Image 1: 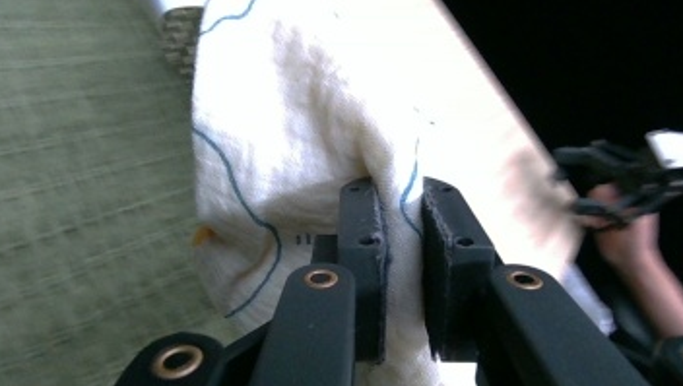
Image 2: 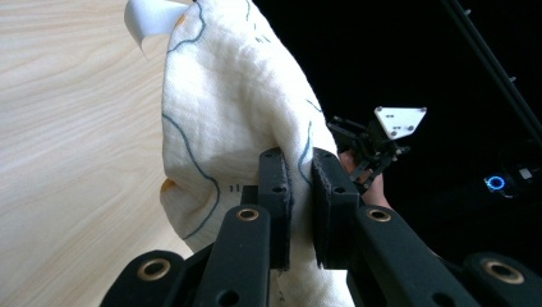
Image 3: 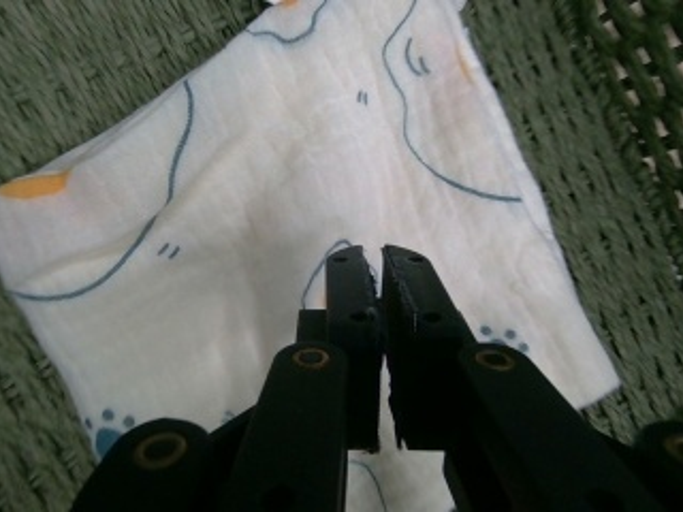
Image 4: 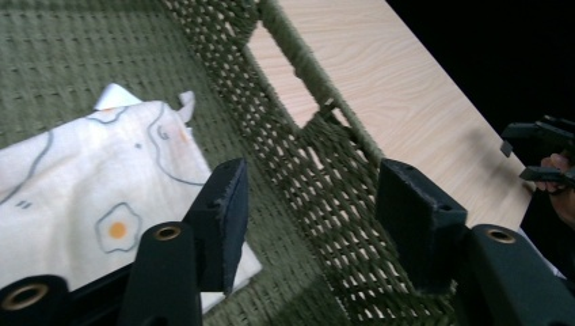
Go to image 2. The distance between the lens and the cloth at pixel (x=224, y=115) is 11.1 centimeters.
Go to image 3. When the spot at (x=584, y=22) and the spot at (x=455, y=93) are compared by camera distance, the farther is the spot at (x=584, y=22).
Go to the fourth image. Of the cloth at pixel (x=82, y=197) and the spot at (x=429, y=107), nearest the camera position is the cloth at pixel (x=82, y=197).
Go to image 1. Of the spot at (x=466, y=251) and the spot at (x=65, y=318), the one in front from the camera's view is the spot at (x=466, y=251).
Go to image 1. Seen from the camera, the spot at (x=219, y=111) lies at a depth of 11.6 centimeters.
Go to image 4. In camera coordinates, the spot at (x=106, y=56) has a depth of 24.5 centimeters.
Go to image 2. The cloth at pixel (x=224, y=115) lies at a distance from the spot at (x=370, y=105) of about 106.7 centimeters.
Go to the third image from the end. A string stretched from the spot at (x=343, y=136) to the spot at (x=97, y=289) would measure 35.4 centimeters.
